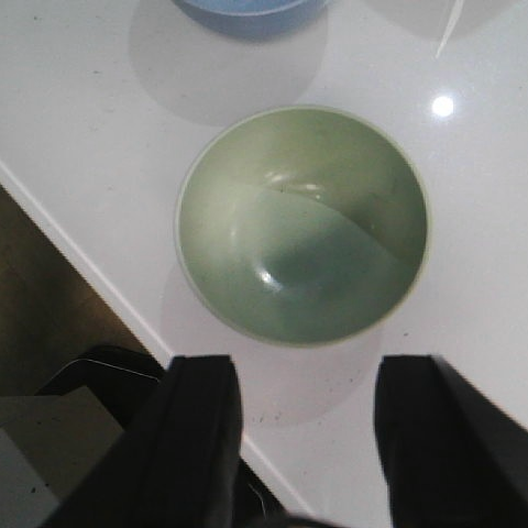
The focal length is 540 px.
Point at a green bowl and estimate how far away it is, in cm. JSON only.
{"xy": [301, 217], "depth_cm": 32.4}
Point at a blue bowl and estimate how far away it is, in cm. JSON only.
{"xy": [243, 19], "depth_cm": 31.3}
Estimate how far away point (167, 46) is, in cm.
37.4
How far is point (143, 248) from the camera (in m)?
0.340
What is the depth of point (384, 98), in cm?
36.2
